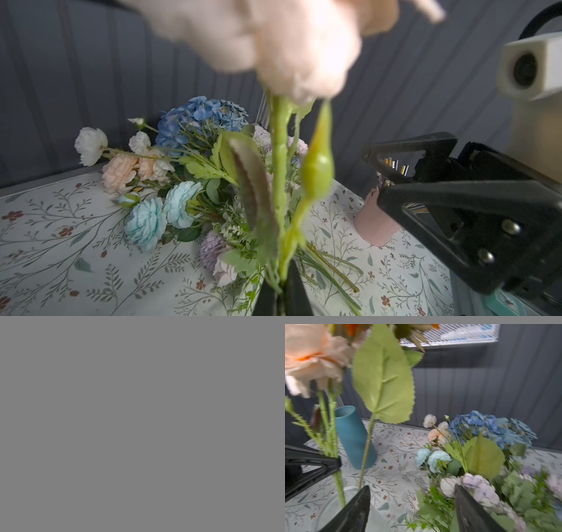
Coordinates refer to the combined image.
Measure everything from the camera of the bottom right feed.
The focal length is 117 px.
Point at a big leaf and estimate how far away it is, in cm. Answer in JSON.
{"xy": [382, 378], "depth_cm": 11.2}
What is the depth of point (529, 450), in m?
0.443
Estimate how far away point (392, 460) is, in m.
0.466
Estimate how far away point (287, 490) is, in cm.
12.8
